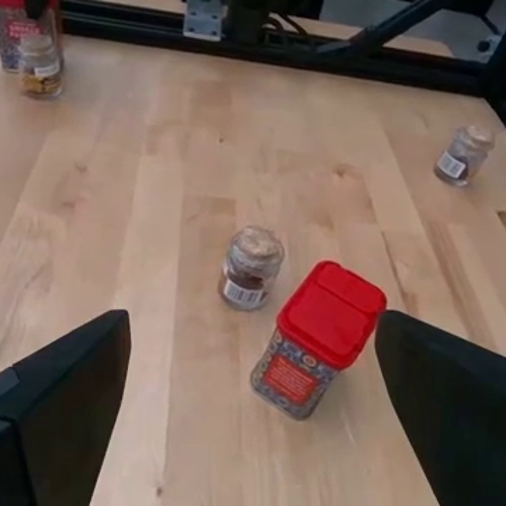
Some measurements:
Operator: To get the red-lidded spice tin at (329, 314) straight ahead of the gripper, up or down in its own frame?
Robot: Down.
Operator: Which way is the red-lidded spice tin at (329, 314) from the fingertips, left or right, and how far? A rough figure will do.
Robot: 56 millimeters right.
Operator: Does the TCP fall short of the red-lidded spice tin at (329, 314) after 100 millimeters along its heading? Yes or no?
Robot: Yes.
